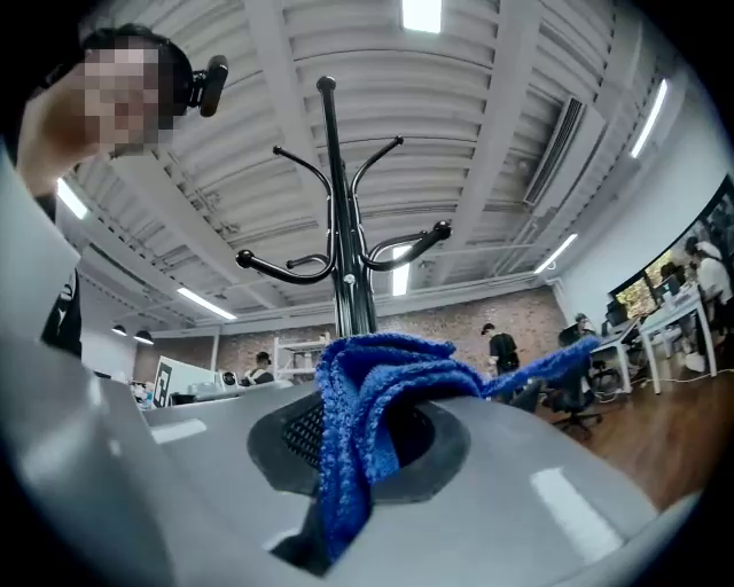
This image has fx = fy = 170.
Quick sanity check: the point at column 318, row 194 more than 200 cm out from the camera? No
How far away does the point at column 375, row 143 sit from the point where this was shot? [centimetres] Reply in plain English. The depth of the point at column 375, row 143 is 132 cm.
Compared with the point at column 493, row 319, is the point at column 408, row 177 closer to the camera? Yes
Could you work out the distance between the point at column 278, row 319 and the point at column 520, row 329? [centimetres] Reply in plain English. Measured point to point, the point at column 278, row 319 and the point at column 520, row 329 are 531 cm apart.
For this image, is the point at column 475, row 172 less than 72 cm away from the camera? No
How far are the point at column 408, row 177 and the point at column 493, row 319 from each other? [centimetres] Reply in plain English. A string stretched from the point at column 408, row 177 to the point at column 493, row 319 would measure 325 cm.
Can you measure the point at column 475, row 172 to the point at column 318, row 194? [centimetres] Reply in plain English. The real-world distance between the point at column 475, row 172 and the point at column 318, row 194 is approximately 172 cm.
